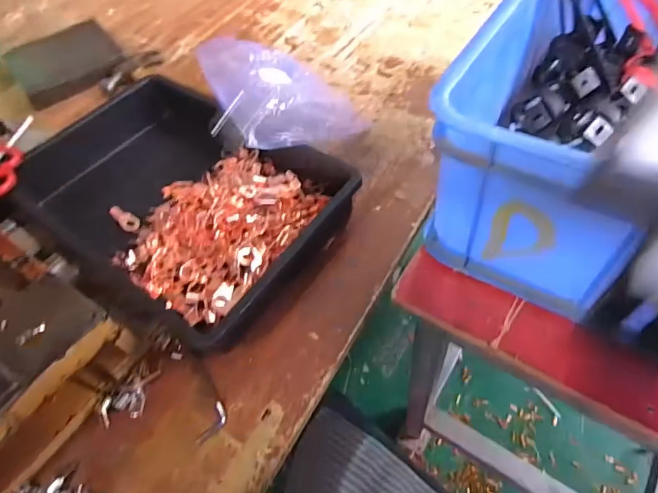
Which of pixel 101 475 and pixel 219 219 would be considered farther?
pixel 219 219

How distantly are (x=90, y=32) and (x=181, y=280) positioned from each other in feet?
1.829

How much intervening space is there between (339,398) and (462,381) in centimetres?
49.8

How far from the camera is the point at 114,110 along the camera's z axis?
60.8 cm

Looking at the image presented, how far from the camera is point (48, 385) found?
37.1 centimetres

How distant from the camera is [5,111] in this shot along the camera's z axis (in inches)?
30.02

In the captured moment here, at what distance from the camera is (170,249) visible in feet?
1.599

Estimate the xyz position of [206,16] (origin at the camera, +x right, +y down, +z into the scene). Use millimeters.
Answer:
(-225, -432, 807)

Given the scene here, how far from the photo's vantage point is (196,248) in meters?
0.487

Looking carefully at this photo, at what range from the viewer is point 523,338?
1.438 ft

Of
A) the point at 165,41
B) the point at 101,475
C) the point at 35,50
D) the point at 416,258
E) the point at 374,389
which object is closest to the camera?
the point at 101,475

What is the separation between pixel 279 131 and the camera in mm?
494

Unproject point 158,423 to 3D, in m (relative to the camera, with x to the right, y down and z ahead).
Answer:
(-0.157, 0.165, 0.414)

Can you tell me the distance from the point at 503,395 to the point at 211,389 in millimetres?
846

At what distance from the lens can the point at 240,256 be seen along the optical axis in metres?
0.470

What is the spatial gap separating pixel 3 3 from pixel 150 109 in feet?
1.769

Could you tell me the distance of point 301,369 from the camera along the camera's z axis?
1.364ft

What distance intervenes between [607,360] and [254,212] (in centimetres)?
38.1

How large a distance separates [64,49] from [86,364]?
1.871ft

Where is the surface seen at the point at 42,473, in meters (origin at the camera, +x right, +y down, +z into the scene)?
(-0.248, 0.199, 0.397)

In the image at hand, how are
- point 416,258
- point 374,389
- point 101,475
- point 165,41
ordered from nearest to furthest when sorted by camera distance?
1. point 101,475
2. point 416,258
3. point 165,41
4. point 374,389

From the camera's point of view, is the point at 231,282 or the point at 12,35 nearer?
the point at 231,282

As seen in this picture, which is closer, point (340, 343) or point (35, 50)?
point (340, 343)
